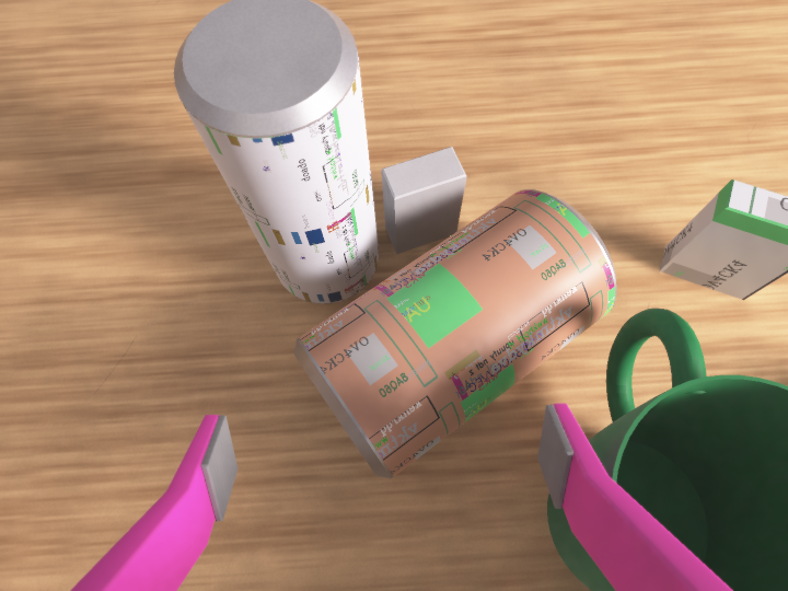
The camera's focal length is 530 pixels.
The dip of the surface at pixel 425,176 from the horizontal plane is 0 deg.
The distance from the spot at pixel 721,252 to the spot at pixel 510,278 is 11.0 cm.
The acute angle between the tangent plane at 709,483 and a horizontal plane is 84 deg.
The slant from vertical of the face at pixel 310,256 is 0 deg.
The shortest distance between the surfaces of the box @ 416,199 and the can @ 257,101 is 0.7 cm.
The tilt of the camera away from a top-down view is 22 deg.
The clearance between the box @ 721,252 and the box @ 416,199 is 10.3 cm.
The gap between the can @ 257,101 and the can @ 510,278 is 1.5 cm.
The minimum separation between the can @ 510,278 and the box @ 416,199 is 1.4 cm.
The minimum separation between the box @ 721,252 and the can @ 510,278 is 4.8 cm.
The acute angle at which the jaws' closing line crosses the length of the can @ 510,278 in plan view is 34 deg.
